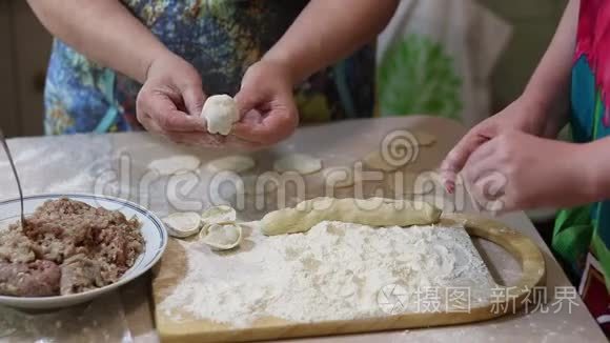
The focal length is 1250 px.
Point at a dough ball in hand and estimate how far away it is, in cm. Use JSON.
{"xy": [220, 114], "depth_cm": 141.4}
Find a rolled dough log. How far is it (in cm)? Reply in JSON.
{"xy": [348, 215], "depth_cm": 143.1}
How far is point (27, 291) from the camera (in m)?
1.252
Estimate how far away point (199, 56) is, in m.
1.645
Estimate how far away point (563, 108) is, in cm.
148.0
